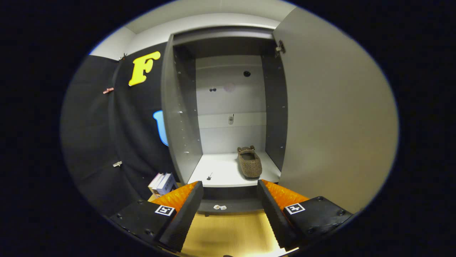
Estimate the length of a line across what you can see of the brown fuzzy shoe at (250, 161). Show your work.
True size: about 7.6 cm
Edges: (240, 165), (260, 159)
Size in the image = sqrt((260 - 240)^2 + (165 - 159)^2) = 21 px
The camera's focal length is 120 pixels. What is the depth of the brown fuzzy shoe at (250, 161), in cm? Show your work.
Depth = focal length * true size / size in the image = 120 * 7.6 / 21 = 43.4 cm
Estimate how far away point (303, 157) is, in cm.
24.7
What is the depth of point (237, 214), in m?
0.477
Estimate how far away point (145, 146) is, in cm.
66.4
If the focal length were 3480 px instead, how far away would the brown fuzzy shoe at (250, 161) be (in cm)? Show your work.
Depth = focal length * true size / size in the image = 3480 * 7.6 / 21 = 1259.4 cm
